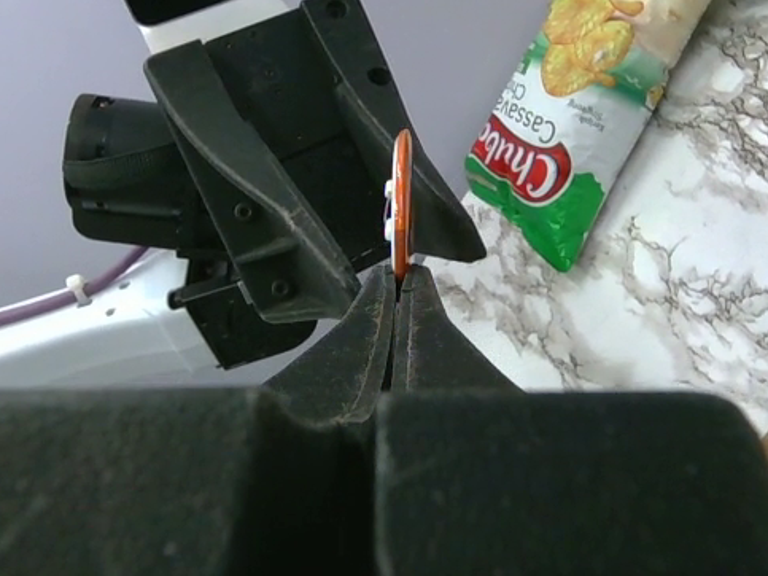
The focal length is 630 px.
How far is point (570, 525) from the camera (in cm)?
3.0
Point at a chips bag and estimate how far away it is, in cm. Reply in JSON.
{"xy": [546, 158], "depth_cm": 51.0}
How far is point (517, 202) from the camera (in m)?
0.551
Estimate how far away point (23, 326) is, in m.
0.335
